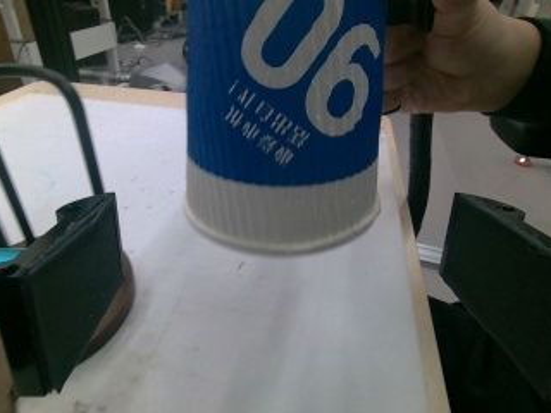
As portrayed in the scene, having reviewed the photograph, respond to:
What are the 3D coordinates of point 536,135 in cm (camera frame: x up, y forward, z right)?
(6.0, 32.9, 21.8)

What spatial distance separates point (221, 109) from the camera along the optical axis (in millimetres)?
108

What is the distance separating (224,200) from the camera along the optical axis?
4.58 inches

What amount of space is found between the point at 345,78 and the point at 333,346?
15.6 centimetres

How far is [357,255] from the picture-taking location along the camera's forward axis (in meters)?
0.28

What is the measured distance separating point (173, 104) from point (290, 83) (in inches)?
18.26

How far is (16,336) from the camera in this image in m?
0.06

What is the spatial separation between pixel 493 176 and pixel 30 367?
2.02 metres

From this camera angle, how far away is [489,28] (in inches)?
8.36

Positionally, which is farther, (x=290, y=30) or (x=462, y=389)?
(x=462, y=389)

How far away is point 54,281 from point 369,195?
9.6cm

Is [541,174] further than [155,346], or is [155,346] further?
[541,174]

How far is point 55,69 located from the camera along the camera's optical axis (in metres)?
1.20

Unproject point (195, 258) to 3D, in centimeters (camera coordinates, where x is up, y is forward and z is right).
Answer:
(-3.7, 26.0, -5.7)

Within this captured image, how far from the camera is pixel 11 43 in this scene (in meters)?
1.78

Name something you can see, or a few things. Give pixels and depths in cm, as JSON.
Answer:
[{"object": "cup", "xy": [283, 121], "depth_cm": 10.6}]

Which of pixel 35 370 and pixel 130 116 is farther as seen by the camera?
pixel 130 116

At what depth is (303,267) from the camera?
263 mm
